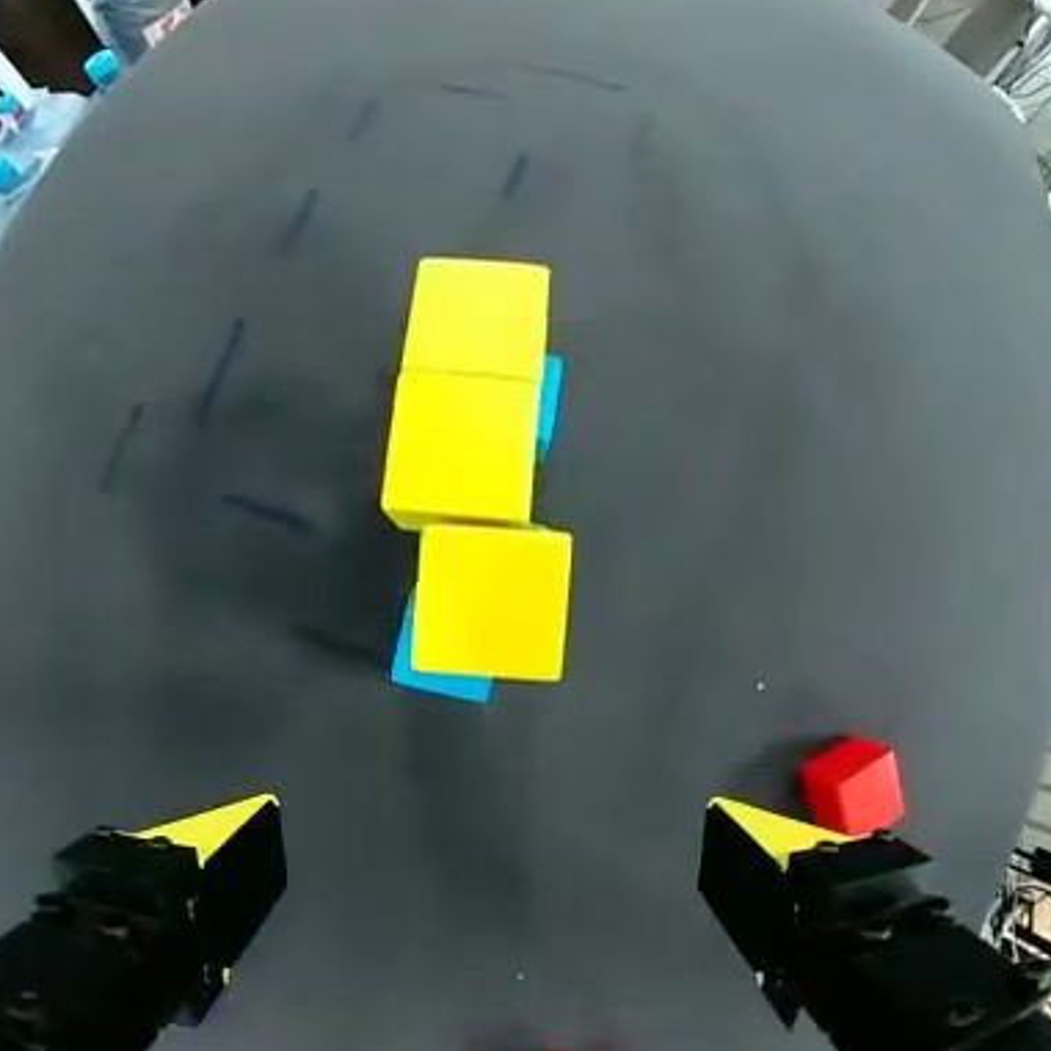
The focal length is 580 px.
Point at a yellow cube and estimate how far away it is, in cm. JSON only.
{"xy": [492, 583], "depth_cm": 11.3}
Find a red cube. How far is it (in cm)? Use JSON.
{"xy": [853, 790], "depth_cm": 17.3}
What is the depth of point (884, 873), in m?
0.062
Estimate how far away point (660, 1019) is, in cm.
19.9
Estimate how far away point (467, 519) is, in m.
0.117
